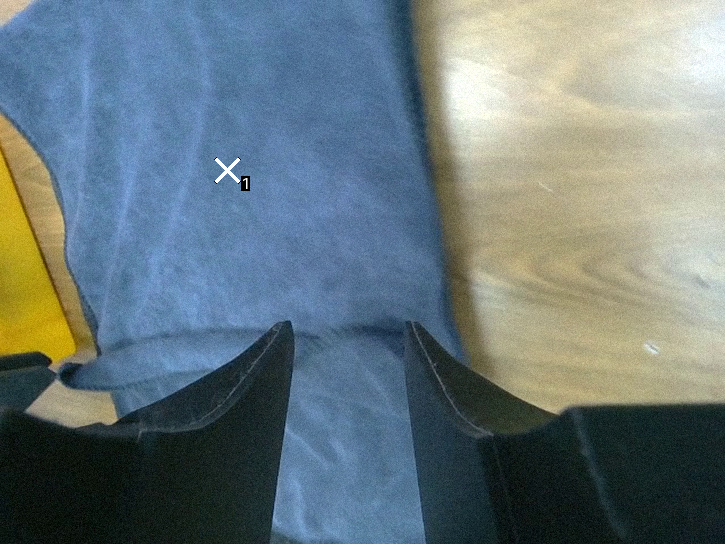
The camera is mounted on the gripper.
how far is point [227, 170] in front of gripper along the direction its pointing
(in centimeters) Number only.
12.0

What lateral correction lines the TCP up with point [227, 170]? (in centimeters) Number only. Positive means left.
6.9

